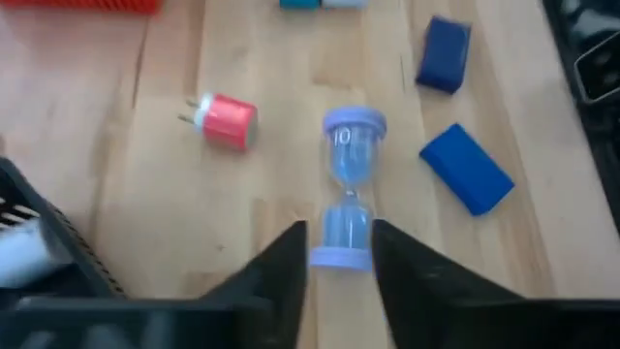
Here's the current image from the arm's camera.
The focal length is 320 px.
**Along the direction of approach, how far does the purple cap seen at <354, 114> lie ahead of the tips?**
0.10 meters

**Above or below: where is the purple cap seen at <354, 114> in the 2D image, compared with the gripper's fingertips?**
above

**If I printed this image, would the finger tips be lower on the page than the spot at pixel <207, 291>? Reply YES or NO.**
NO

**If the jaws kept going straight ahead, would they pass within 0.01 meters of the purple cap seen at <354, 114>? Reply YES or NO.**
NO

